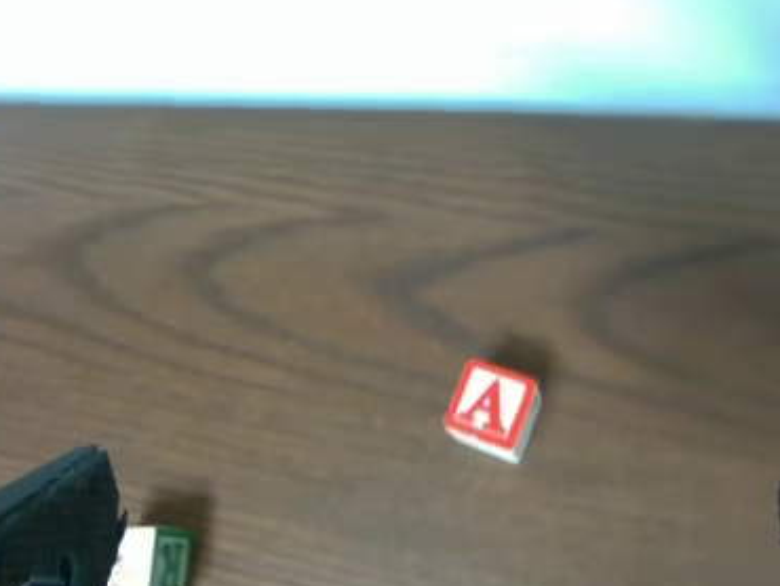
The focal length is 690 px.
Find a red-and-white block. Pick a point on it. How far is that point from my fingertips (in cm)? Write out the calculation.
Where the fingertips would meet: at (437, 501), depth ≈ 9.5 cm
Red-and-white block: at (494, 407), depth ≈ 26.8 cm
Ahead = object depth − fingertip depth = 26.8 − 9.5 = 17.3 cm
Right of the fingertips ≈ 2.2 cm
Down from the fingertips ≈ 2.7 cm
Total distance = √(ahead² + right² + down²) = √(17.3² + 2.2² + 2.7²) = 17.6 cm
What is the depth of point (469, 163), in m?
0.356
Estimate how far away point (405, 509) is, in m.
0.290
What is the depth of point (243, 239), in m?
0.364
